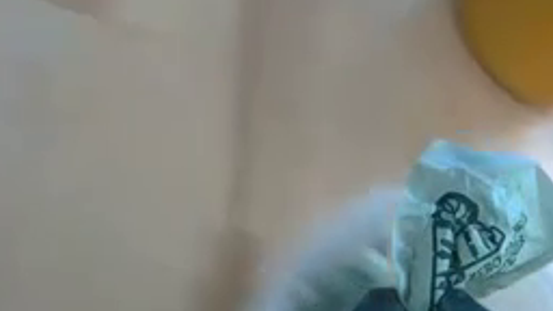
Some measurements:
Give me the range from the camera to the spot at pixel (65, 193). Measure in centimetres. Close to 22.9 centimetres.
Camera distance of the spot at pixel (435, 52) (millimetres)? About 339 millimetres.
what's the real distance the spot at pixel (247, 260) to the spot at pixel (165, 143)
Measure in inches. That's roughly 1.9 inches.
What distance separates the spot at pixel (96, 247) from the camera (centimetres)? The spot at pixel (96, 247) sits about 22.6 centimetres away.
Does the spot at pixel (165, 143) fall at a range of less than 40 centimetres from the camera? Yes
